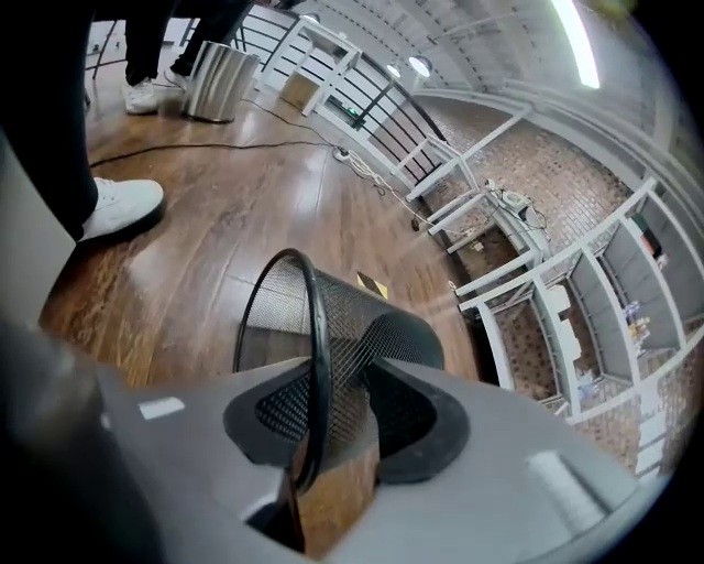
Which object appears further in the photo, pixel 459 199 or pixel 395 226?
pixel 459 199

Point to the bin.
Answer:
(220, 76)

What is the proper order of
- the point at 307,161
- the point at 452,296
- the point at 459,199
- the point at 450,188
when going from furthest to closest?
the point at 450,188 → the point at 459,199 → the point at 452,296 → the point at 307,161

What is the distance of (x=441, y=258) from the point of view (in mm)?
1410

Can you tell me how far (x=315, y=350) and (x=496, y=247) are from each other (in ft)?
6.84

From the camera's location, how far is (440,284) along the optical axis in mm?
1014

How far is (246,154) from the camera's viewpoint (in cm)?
39.6

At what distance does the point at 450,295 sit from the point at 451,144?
9.895 feet

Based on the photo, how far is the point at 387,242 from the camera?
2.424ft

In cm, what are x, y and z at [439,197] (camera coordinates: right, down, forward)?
(136.2, -123.4, 226.2)

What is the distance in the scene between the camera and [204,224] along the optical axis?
0.24 m

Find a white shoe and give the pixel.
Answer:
(121, 204)

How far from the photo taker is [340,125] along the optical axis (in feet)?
5.48

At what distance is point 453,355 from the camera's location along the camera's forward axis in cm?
69.0

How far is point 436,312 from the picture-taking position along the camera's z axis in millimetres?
755

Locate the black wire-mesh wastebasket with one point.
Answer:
[352,321]

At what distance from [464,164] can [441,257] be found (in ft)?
3.31

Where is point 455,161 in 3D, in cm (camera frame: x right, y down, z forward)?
(105.5, -117.3, 131.4)

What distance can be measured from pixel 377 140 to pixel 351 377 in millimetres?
2866

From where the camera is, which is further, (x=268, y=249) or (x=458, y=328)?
(x=458, y=328)
